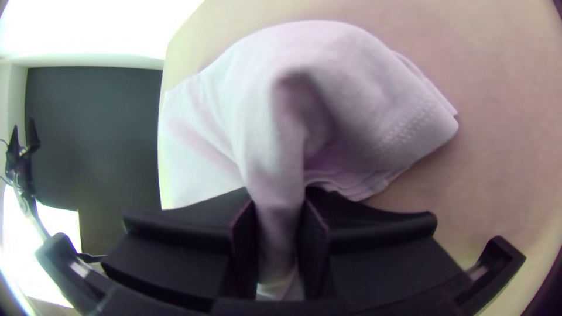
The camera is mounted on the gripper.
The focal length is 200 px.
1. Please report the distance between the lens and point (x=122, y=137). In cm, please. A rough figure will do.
120 cm.
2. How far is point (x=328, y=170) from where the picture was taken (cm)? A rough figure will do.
9 cm.
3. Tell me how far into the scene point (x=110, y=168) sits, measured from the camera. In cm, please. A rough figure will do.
110 cm.
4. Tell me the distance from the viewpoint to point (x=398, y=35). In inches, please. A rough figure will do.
3 in.
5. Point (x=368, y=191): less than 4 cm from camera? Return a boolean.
False
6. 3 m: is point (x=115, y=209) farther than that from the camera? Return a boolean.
False
